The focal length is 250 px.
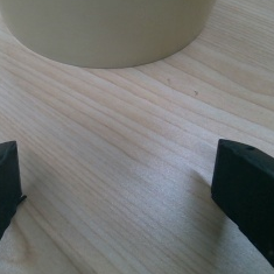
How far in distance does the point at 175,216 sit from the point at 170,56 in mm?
86

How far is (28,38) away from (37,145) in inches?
2.43

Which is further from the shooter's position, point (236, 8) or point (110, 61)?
point (236, 8)

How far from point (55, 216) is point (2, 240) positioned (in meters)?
0.021

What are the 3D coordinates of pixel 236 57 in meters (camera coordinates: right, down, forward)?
(0.053, -0.044, 0.150)

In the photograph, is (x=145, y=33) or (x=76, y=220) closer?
(x=76, y=220)

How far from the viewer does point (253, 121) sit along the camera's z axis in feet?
0.425

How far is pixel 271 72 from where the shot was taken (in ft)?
0.482

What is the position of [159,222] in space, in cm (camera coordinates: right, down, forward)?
(0.8, 3.3, 10.0)

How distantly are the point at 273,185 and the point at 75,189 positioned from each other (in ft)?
0.219

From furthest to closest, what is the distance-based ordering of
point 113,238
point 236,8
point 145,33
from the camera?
point 236,8
point 145,33
point 113,238

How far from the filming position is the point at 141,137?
0.382 feet

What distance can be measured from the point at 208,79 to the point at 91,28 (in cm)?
6.5

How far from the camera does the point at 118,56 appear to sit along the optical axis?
0.128 metres

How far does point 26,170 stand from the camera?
0.101 m

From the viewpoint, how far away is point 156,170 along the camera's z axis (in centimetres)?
11.0

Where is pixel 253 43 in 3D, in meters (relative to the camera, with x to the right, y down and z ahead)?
(0.065, -0.053, 0.157)

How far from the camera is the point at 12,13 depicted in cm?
12.0

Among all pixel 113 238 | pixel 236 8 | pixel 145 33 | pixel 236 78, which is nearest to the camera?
pixel 113 238

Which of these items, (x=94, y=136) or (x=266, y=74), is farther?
(x=266, y=74)

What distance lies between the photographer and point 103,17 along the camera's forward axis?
108mm

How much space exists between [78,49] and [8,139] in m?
0.055

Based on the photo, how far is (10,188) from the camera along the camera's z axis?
7.2cm
